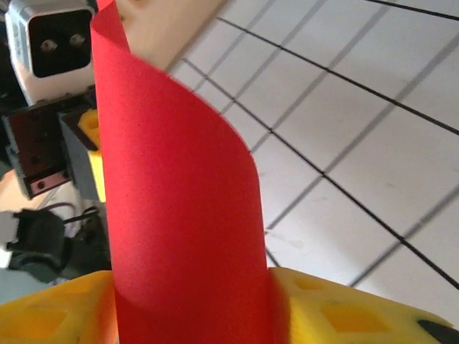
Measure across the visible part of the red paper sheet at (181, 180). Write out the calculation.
Physical size ≈ 3.6 cm
Endpoints: (106, 188), (256, 173)
Apparent size = √((256 - 106)² + (188 - 173)²) = 151 px
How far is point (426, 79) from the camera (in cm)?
33.6
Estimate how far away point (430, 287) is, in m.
0.263
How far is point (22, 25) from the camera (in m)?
0.188
